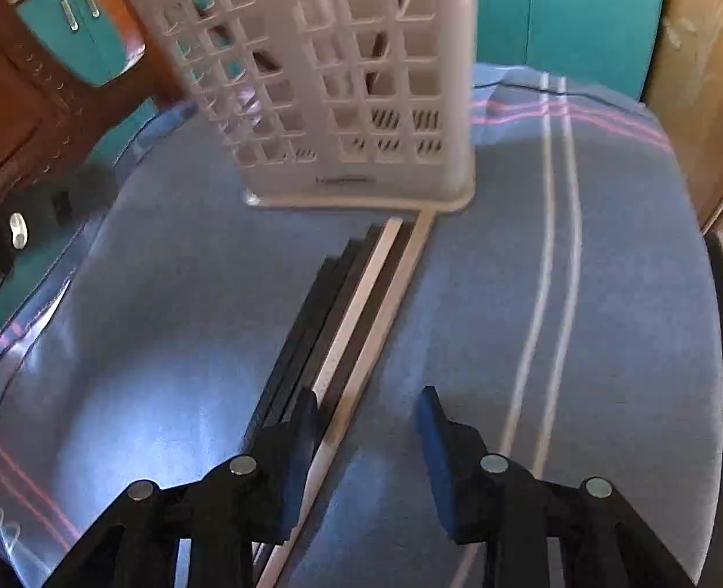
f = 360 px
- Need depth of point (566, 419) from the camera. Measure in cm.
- 10.7 cm
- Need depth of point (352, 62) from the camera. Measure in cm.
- 11.5 cm
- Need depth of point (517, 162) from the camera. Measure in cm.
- 17.5 cm
